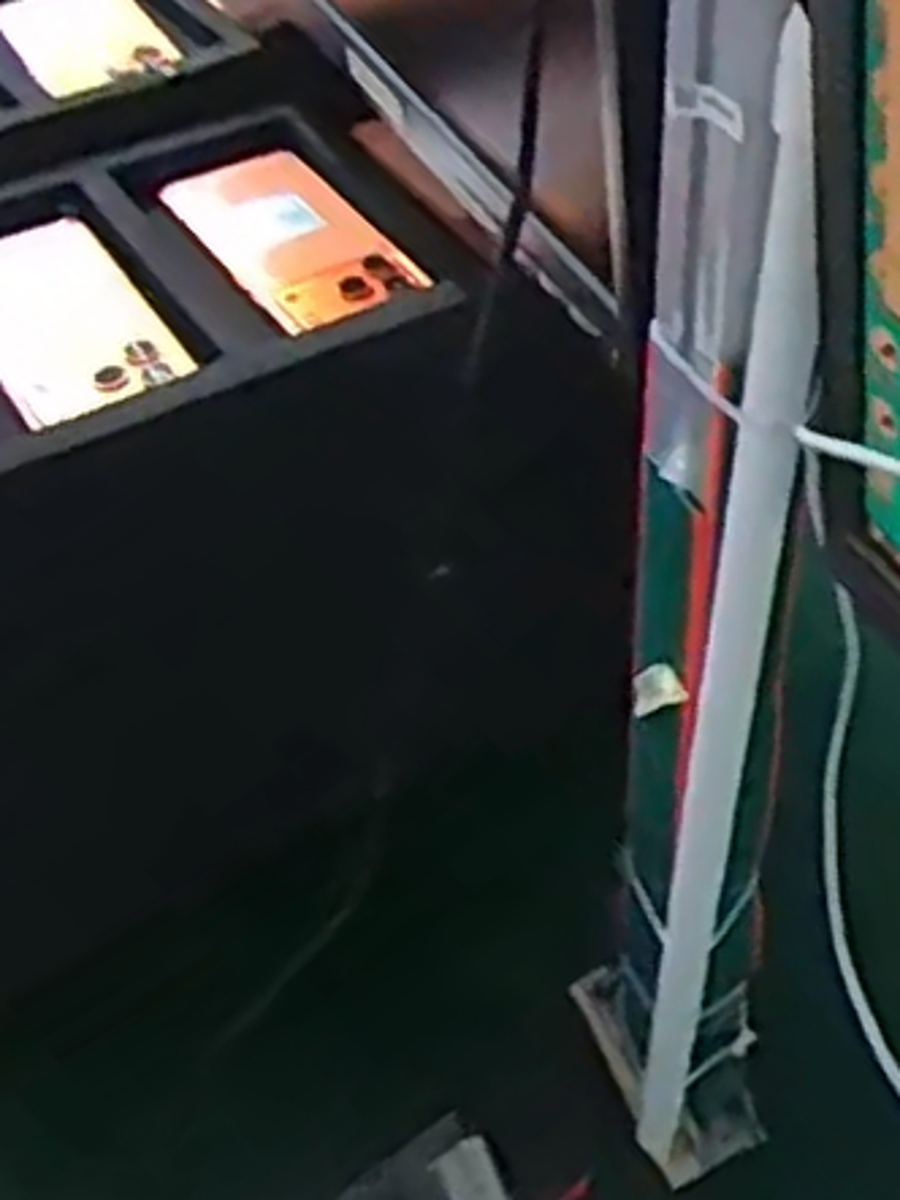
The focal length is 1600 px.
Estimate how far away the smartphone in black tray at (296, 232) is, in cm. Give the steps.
Edge pixels: (160, 192), (433, 285)
Actual span ≈ 14.7 cm
Span in pixels = sqrt((433 - 160)^2 + (285 - 192)^2) = 288 px
Depth = focal length * actual span / span in pixels = 1600 * 14.7 / 288 = 81.7 cm
